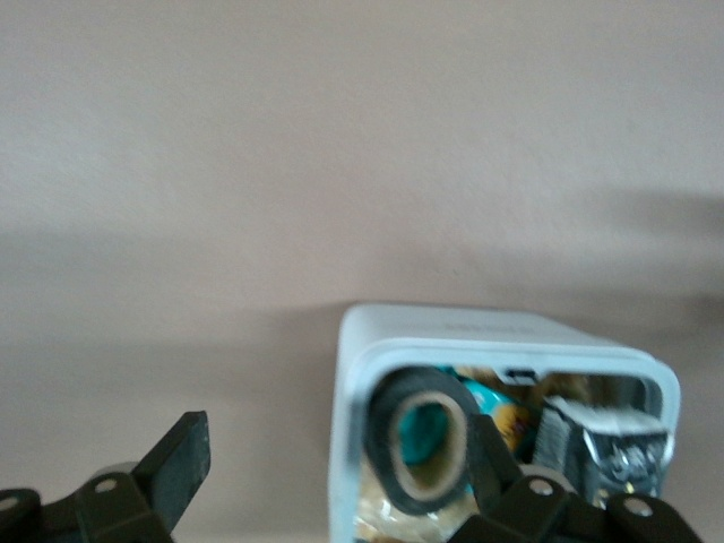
Taking depth into account, what's the distance between the bin at column 498, row 338 and the wrapper at column 588, row 436 (cm)?

About 5.1 cm.

what depth is the black tape roll at column 419, row 442 at
Use cm.

It's about 20.1 cm away.

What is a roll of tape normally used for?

It is used for sticking, sealing or wrapping things.

camera-to-bin at column 498, row 338 minus camera-to-wrapper at column 588, row 436 (cm)?

2.6 cm, approximately.

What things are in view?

A white bin, a black tape roll, shiny wrappers, black gripper fingers

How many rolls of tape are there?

One

